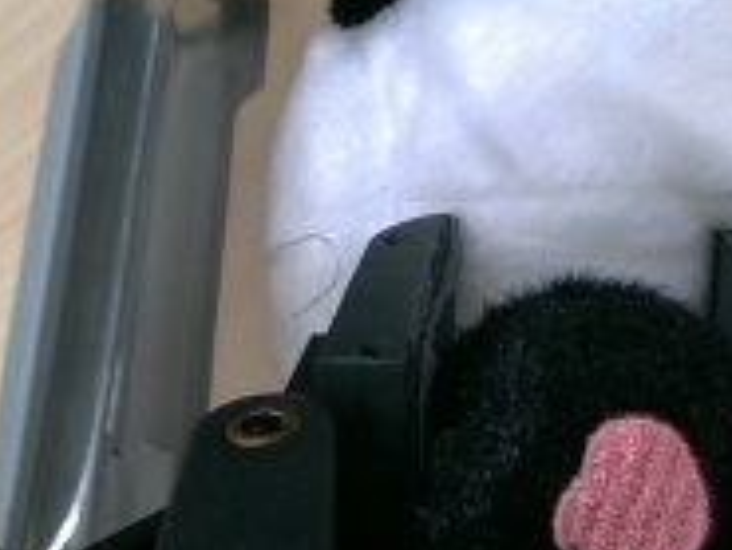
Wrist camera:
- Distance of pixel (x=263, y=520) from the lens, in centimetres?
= 6.3
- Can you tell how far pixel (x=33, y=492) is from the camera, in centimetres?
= 10.5
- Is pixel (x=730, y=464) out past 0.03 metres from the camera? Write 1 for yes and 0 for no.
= 1
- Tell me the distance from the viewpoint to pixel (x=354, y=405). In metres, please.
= 0.080
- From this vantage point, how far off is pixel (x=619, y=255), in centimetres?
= 11.2
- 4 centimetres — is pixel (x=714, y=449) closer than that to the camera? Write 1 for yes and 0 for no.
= 0
